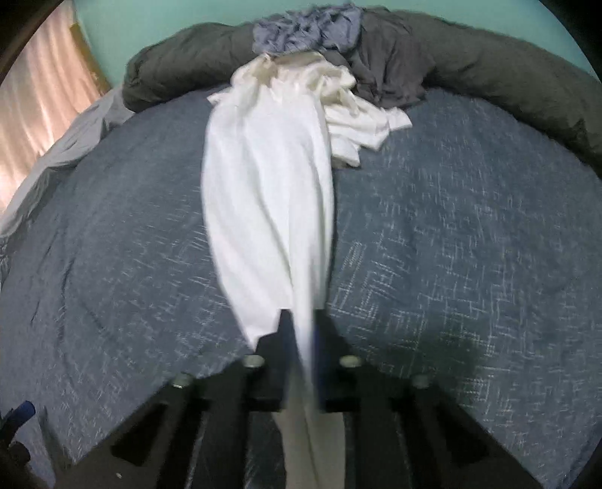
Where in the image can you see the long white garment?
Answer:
<271, 210>
